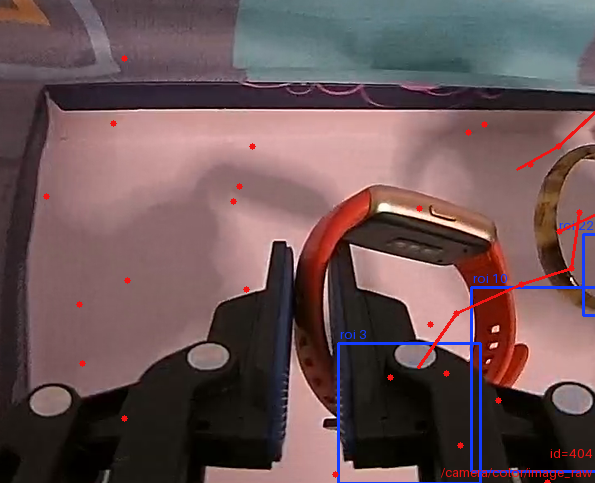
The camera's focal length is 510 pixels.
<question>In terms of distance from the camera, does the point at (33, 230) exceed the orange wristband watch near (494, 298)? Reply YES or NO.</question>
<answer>YES</answer>
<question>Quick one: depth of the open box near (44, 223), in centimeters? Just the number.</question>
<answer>16.7</answer>
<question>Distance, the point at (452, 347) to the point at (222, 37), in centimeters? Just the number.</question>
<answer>18.7</answer>
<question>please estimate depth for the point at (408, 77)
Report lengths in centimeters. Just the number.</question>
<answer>27.4</answer>
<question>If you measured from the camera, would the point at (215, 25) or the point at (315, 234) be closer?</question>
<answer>point at (315, 234)</answer>
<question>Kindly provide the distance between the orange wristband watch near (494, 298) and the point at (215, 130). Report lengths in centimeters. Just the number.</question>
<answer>12.8</answer>
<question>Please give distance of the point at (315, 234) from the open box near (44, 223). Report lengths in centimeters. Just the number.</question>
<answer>10.6</answer>
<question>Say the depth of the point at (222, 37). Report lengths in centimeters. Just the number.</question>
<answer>24.8</answer>
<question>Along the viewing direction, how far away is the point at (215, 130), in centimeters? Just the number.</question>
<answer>20.3</answer>
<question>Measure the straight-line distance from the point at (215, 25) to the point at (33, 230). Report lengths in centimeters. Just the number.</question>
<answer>14.4</answer>
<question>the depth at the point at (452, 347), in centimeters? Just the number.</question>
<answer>18.6</answer>
